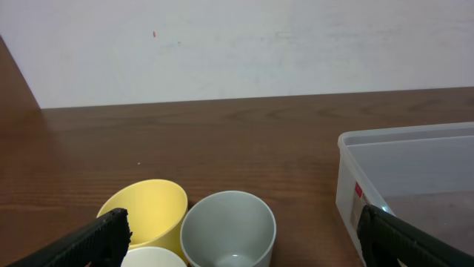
(1) Would pulling the container at (407, 164) to the left bring it closer to the centre of the photo?
Solution: yes
(2) After a left-right mirror of this image, would the yellow cup at (153, 199) sit in the right or left half?
Solution: right
